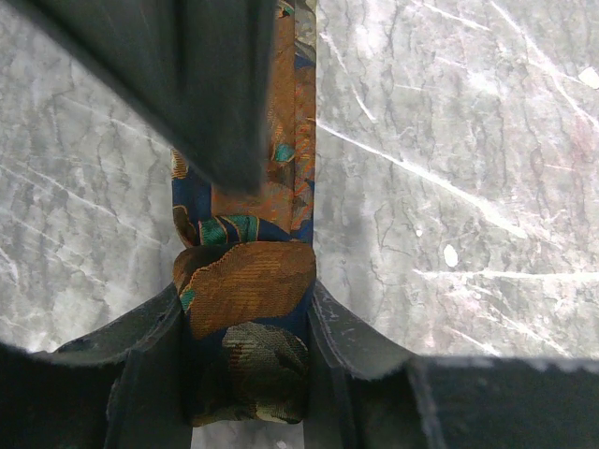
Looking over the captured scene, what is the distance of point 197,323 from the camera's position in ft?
0.35

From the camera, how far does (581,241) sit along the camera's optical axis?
173 mm

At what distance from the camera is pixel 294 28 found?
162 millimetres

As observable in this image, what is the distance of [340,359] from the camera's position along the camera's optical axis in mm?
68

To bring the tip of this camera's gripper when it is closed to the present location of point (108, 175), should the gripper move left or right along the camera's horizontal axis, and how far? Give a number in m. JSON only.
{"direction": "left", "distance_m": 0.060}

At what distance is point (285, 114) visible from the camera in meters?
0.16

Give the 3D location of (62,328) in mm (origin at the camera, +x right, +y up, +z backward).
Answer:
(-89, -39, -144)

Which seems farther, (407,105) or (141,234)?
(407,105)

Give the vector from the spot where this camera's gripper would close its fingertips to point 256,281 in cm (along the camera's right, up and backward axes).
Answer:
(0.5, 0.3, 3.8)

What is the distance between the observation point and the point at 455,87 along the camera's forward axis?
7.10 inches

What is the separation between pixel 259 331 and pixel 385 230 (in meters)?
0.08

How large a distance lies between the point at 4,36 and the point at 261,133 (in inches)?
5.43

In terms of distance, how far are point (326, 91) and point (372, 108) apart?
21 millimetres

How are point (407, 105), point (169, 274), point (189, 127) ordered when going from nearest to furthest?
point (189, 127) → point (169, 274) → point (407, 105)

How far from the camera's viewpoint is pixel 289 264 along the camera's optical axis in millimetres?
114

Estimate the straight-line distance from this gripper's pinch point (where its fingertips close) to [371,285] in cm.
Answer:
4.6

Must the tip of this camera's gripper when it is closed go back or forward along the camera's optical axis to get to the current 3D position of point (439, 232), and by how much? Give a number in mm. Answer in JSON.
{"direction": "forward", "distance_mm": 19}

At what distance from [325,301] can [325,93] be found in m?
0.10

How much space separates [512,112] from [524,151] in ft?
0.06

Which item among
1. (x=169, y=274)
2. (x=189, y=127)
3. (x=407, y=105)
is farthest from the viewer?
(x=407, y=105)

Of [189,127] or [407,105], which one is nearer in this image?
[189,127]

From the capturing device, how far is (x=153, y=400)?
74 millimetres

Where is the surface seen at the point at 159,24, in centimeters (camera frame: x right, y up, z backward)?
(-3.3, 4.7, -9.2)

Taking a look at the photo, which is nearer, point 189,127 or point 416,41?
point 189,127

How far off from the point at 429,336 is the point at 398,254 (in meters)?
0.03

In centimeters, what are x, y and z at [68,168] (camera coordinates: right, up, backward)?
(-9.3, 2.2, -15.5)

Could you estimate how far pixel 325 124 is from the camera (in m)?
0.17
